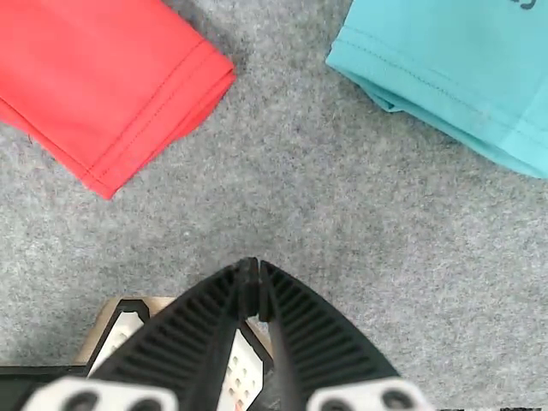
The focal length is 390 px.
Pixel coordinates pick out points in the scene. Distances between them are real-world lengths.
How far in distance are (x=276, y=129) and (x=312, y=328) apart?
13.2 cm

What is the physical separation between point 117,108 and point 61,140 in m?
0.03

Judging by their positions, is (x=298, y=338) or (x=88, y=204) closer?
(x=298, y=338)

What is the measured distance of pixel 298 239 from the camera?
0.756 feet

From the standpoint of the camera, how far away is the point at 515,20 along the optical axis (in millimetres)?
175

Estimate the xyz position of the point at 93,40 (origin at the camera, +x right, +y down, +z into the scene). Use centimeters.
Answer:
(-8.6, -7.6, 17.7)

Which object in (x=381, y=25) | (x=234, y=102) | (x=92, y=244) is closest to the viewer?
(x=381, y=25)

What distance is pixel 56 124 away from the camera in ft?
0.62

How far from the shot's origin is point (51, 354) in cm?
25.3

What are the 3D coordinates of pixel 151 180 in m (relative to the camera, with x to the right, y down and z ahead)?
(-0.073, -0.014, 0.215)

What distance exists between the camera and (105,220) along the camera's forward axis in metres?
0.22

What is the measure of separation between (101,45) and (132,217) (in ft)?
0.30

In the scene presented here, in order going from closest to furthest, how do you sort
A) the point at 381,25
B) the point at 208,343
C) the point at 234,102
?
1. the point at 208,343
2. the point at 381,25
3. the point at 234,102

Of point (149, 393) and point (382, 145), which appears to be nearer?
point (149, 393)

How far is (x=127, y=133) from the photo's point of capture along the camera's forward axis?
0.19 m

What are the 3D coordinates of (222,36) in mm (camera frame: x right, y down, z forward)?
(-30, -84, 191)

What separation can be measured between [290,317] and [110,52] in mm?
150

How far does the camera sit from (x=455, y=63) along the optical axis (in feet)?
0.58

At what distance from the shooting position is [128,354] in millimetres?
86

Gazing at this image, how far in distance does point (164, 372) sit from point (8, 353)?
9.32 inches

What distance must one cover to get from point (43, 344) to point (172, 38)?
0.21 meters

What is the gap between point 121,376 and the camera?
0.265ft

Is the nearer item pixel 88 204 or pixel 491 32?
pixel 491 32
